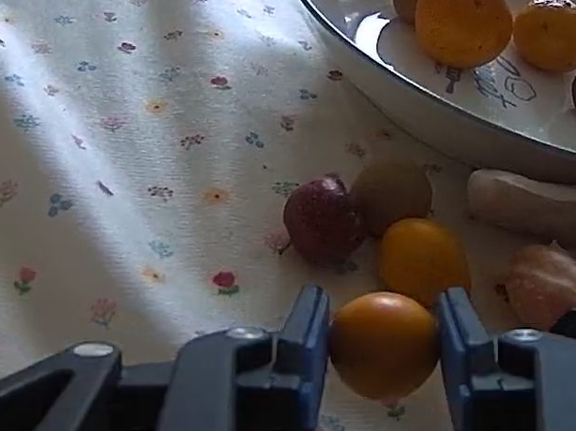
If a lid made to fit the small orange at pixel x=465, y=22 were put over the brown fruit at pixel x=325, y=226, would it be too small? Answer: no
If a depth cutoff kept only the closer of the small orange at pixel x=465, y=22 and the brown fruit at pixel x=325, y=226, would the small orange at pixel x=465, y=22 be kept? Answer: no
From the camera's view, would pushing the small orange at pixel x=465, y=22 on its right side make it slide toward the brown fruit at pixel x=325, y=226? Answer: yes
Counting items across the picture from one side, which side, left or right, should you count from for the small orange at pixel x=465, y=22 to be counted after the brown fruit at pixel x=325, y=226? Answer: left
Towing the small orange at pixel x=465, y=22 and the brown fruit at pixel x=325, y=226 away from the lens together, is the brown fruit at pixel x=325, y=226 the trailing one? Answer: yes
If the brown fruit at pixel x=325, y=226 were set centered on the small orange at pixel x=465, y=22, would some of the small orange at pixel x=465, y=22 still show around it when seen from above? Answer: yes
